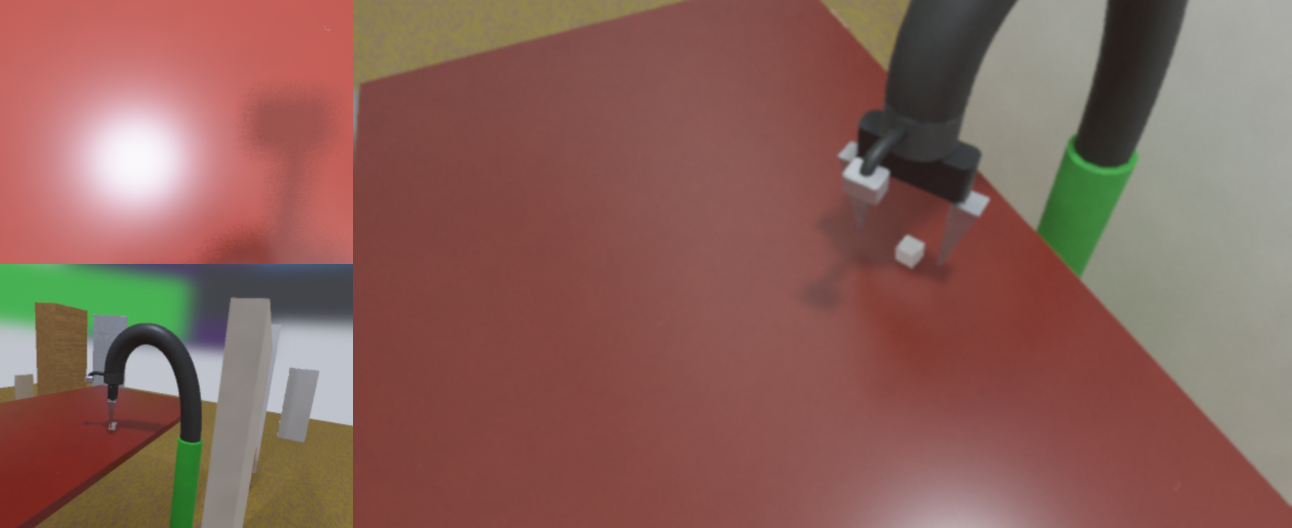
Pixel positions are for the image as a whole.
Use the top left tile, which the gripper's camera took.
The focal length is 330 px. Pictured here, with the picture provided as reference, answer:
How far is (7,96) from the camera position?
185 mm

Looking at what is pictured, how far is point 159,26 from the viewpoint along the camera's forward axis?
0.180 meters

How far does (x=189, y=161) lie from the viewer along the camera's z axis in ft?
0.578

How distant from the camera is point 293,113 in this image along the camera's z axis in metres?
0.173

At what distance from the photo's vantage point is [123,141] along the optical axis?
7.06 inches

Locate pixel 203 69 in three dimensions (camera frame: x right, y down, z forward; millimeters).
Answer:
(14, -33, 178)

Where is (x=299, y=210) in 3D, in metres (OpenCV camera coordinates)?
(0.067, 0.043, 0.171)

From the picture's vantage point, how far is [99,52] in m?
0.182

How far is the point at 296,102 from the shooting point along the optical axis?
17.3 cm

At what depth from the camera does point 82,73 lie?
0.598ft

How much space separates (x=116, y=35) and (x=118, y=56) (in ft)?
0.037

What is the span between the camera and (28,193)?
0.596 feet

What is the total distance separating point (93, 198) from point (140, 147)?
0.120 ft

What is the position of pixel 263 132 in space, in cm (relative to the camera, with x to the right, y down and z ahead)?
(4.7, 0.0, 17.4)
